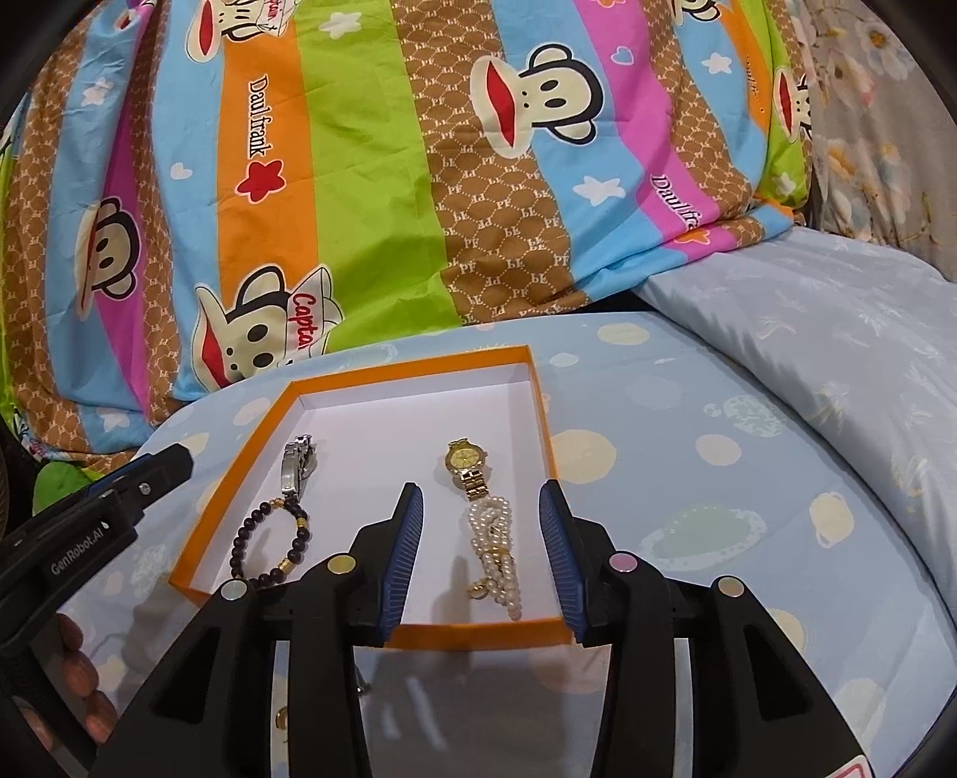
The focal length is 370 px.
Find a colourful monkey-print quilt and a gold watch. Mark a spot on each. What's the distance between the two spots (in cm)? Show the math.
Colourful monkey-print quilt: pixel (237, 190), depth ≈ 33.8 cm
Gold watch: pixel (463, 460), depth ≈ 20.3 cm
Gap across the image ≈ 42.4 cm
Depth gap = 33.8 − 20.3 = 13.5 cm
Total distance = √(gap across the image² + depth gap²) = √(42.4² + 13.5²) = 44.5 cm
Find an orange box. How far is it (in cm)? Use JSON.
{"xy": [383, 425], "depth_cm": 27.0}
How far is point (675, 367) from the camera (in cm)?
27.2
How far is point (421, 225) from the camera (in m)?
0.385
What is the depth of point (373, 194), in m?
0.373
